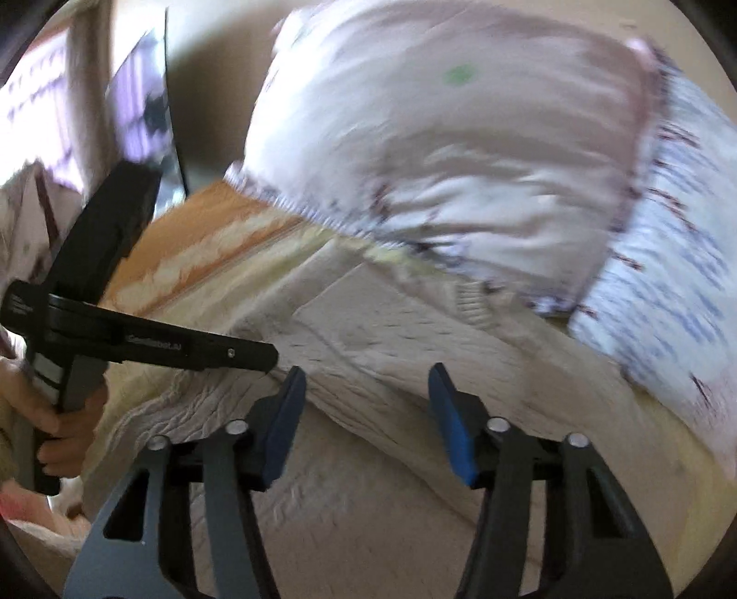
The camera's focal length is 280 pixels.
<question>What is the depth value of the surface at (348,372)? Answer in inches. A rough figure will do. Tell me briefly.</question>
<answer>7 in from the camera.</answer>
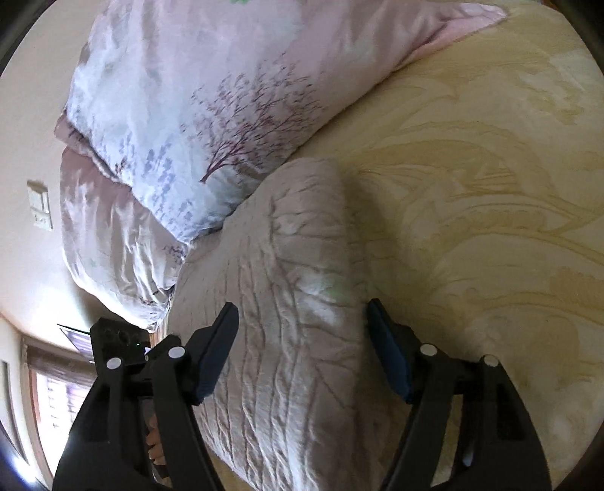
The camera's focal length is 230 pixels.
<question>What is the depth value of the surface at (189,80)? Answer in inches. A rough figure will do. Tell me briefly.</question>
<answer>5 in from the camera.</answer>
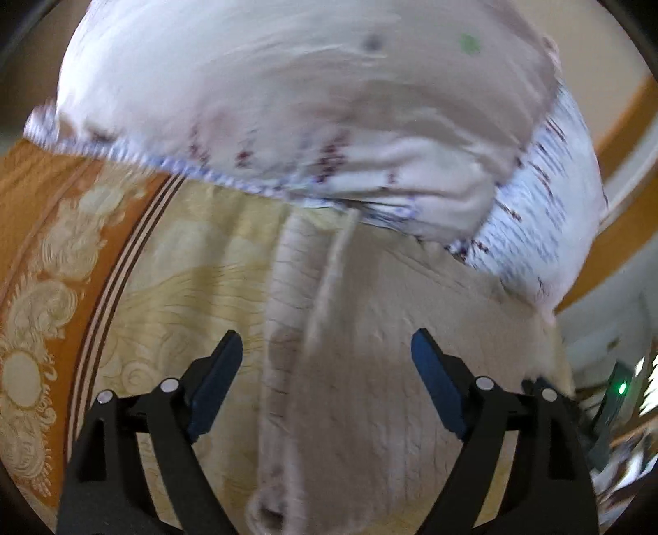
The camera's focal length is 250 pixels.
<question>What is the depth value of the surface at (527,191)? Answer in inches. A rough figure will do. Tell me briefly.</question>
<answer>10 in from the camera.</answer>
